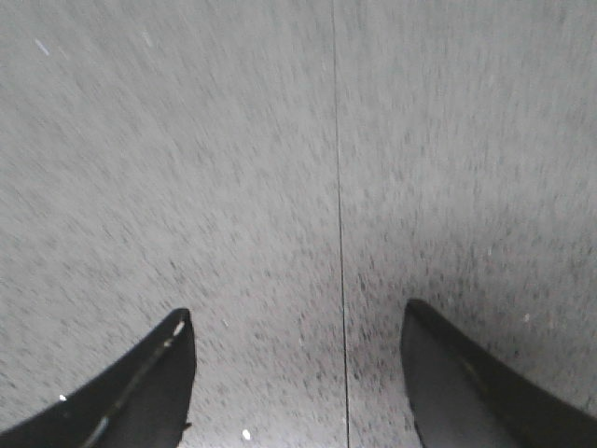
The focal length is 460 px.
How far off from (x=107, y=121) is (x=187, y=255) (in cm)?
13.7

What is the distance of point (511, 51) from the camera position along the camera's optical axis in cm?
34.0

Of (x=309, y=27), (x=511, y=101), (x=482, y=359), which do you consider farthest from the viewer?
(x=309, y=27)

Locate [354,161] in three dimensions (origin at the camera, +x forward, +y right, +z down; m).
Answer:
(0.331, 0.042, -0.037)

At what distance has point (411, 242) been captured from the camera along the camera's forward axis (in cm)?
30.6

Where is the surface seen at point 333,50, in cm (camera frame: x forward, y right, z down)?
(36.3, 3.0, -12.8)

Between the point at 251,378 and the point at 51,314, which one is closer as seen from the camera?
the point at 251,378

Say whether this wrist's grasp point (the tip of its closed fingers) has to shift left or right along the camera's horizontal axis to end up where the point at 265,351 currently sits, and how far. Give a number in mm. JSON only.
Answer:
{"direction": "left", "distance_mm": 22}

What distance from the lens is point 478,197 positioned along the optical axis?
30.9 centimetres

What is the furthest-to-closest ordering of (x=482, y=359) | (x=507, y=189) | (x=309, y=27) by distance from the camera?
1. (x=309, y=27)
2. (x=507, y=189)
3. (x=482, y=359)

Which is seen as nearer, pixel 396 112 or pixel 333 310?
pixel 333 310

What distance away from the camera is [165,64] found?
1.257 feet

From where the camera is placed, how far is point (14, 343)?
1.059 feet

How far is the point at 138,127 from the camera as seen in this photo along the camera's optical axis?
0.367 m

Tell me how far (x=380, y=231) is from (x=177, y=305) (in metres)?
0.147

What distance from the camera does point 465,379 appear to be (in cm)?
7.8

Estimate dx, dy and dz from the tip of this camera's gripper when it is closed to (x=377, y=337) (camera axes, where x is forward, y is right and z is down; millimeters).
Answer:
(172, 48, 46)

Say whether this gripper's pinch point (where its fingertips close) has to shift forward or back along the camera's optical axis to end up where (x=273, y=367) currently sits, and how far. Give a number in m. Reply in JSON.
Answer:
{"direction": "forward", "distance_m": 0.175}

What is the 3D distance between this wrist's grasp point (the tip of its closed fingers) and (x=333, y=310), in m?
0.186

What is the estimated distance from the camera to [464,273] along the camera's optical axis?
294 millimetres

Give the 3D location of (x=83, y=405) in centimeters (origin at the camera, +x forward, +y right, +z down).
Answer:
(7.3, -3.3, 3.0)

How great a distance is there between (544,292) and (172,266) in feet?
0.797

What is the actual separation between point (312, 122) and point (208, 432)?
0.222m

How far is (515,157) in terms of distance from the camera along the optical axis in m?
0.314

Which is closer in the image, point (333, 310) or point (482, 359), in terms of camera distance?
point (482, 359)

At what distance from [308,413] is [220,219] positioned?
0.142m

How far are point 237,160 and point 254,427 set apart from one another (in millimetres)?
183
